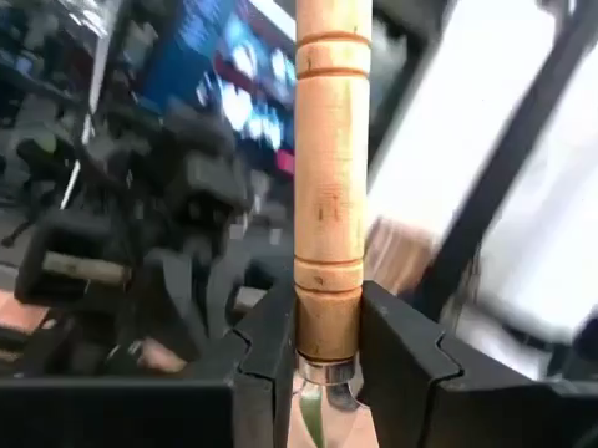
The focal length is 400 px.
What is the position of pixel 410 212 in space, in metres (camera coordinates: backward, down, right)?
(-3.434, -0.099, 0.937)

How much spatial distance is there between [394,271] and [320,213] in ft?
11.635

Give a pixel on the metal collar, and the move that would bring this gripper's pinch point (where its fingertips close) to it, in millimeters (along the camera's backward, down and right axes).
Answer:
(328,372), offset (11, 16, 1)

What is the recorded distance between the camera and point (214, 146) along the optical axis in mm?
315

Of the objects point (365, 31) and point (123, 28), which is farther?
point (123, 28)

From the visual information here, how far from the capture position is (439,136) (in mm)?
3327

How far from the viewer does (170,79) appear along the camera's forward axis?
34.54 inches

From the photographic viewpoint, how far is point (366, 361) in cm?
8.8

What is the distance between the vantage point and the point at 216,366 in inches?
2.37

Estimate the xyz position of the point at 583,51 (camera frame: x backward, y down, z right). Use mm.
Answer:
(-508, -214, 353)

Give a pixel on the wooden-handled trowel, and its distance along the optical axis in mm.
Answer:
(332, 176), 93 mm

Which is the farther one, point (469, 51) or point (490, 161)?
point (469, 51)

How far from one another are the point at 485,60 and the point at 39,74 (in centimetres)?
329.3

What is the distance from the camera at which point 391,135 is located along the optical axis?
11.654 ft

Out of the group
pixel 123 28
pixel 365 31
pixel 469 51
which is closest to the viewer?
pixel 365 31

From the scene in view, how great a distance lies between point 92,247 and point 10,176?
3.314 meters

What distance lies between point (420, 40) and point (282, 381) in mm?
3773

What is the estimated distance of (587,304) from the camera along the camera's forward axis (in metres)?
0.611

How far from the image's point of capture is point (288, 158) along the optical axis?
124.5 centimetres
